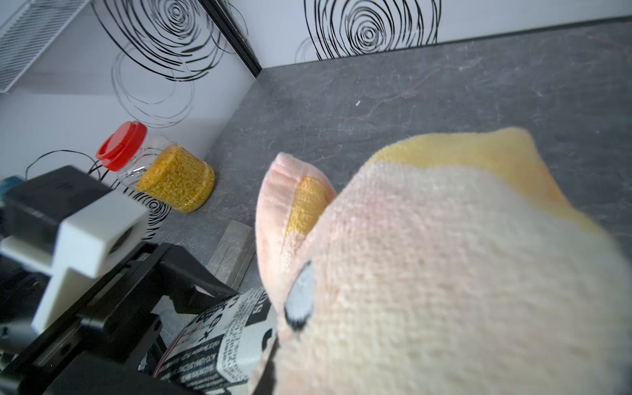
Say which is more distant from the camera: the spot at pixel x=372, y=134 or the spot at pixel x=220, y=232. Answer in JSON.

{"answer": "spot at pixel x=220, y=232"}

If you measured straight from the spot at pixel x=436, y=61 to the spot at pixel x=237, y=240 with a ruler, what would you get (centimeters)? Answer in JSON.

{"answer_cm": 47.6}

How far away from the viewer does the spot at pixel x=237, y=240 sit (centimeters)? Answer in JSON.

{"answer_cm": 40.4}

In this picture, how far from the camera is the spot at pixel x=436, y=61 (centimeters)? Answer in JSON.

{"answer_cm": 40.5}

From where this photo was taken, how far away is the spot at pixel x=435, y=59 (centimeters)? Answer in JSON.

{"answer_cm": 40.8}

What's the length of the vector from the spot at pixel x=372, y=134 to the spot at pixel x=435, y=59 (centimeters)? Answer in JSON.

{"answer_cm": 17.8}

